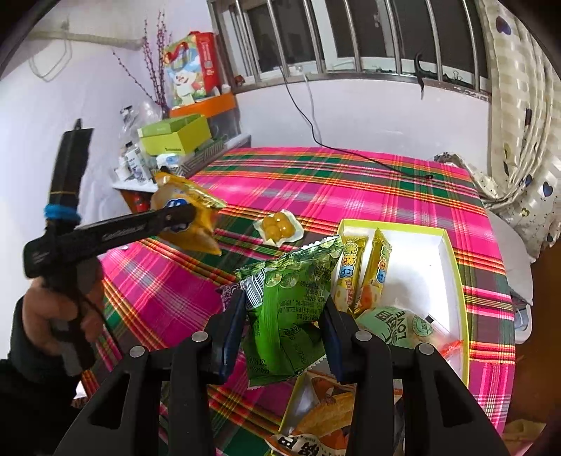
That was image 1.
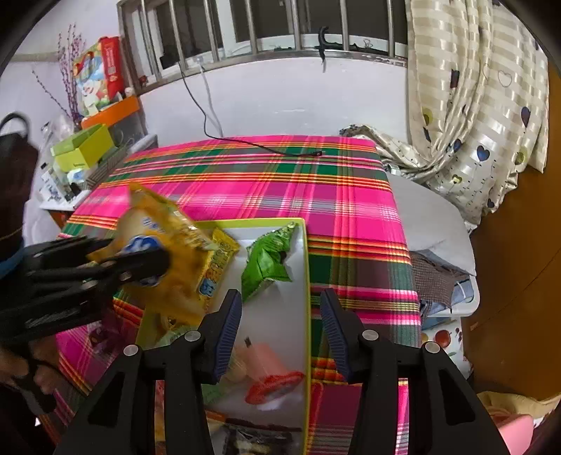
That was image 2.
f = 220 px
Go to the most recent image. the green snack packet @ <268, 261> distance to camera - 19.4 cm.
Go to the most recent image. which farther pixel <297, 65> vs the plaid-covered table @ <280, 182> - Pixel <297, 65>.
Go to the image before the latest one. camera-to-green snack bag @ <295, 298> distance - 9.1 cm.
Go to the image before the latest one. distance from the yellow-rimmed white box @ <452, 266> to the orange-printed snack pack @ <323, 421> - 21.6 cm.
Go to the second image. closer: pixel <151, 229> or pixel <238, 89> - Pixel <151, 229>.
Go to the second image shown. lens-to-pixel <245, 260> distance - 24.0 cm.
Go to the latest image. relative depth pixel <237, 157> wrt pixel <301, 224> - 19.5 cm.
